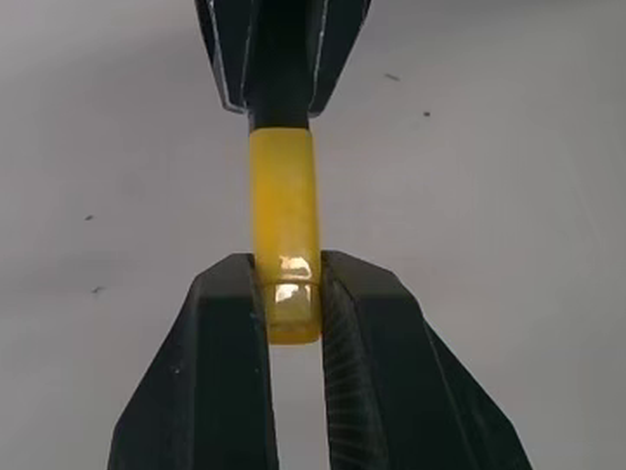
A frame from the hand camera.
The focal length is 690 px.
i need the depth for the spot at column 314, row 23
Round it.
11 cm
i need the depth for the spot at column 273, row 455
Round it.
6 cm
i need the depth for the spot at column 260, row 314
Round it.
8 cm
